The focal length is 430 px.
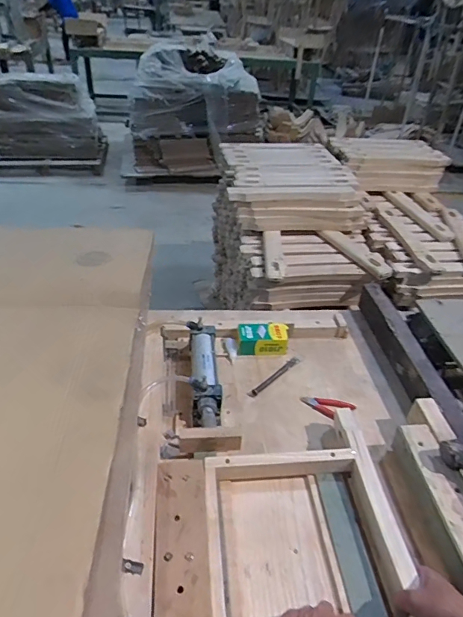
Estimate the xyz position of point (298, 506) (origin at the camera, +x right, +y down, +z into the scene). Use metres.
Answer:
(0.117, 0.347, 0.745)

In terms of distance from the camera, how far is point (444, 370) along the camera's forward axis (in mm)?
1000

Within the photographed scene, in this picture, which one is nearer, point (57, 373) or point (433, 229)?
point (57, 373)

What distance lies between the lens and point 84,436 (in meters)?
0.685

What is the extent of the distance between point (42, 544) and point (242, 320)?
698 mm

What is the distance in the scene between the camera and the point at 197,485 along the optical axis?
704mm

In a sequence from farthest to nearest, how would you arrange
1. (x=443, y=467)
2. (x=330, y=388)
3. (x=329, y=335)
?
(x=329, y=335), (x=330, y=388), (x=443, y=467)

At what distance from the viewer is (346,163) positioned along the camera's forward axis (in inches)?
70.66

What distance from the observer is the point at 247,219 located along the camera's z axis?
162.2cm

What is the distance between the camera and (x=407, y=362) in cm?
98.3

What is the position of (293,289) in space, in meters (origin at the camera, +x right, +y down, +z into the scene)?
(0.218, -0.066, 1.488)

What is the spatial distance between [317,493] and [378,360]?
417mm

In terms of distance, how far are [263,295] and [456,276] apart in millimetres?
664

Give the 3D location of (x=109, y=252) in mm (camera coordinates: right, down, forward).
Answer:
(-296, -135, 1032)

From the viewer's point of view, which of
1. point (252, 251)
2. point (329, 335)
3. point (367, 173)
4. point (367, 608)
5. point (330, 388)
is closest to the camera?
point (367, 608)

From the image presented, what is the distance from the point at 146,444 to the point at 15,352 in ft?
0.964

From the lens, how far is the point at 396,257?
153.6 cm

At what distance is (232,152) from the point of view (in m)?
1.886

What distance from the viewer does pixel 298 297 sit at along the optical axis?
4.952 feet

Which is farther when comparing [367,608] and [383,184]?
[383,184]

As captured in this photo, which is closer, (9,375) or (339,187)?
(9,375)

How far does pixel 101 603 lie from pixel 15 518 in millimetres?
181

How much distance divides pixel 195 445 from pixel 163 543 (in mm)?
193
